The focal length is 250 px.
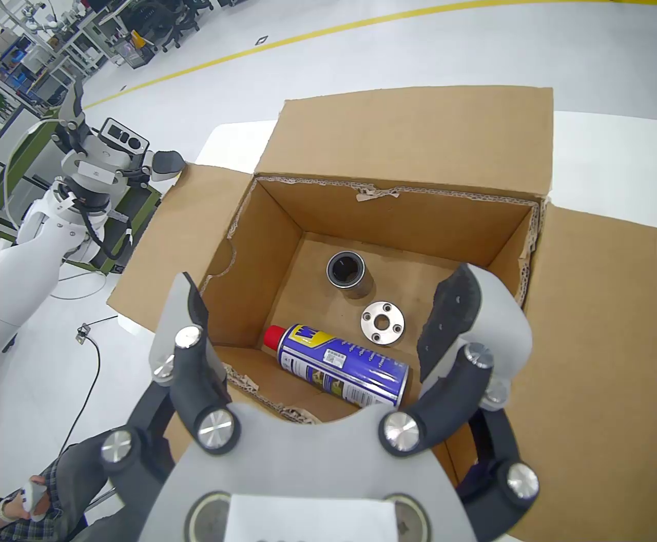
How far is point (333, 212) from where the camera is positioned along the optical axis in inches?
13.17

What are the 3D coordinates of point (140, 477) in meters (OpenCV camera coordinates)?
(-0.044, 0.053, 0.055)

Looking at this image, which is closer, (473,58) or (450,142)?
(450,142)

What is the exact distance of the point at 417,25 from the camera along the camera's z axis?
150.9 cm

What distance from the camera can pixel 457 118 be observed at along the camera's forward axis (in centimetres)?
23.0

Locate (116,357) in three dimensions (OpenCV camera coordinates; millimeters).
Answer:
(-1153, 529, 1324)

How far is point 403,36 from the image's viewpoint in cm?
150.8

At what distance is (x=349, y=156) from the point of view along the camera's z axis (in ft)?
0.866

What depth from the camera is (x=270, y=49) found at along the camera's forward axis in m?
2.013

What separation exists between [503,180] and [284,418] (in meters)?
0.268

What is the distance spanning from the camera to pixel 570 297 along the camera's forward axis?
0.517ft

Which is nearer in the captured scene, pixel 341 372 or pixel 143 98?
pixel 341 372

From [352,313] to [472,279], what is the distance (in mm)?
292

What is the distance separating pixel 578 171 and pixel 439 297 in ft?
1.386

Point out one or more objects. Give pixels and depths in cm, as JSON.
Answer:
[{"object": "box", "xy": [411, 134], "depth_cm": 24.3}, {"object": "can", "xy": [340, 364], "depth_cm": 28.4}]

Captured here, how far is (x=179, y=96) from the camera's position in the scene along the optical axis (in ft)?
7.403

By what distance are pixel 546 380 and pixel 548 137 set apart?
0.644 ft

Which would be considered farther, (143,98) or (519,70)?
(143,98)
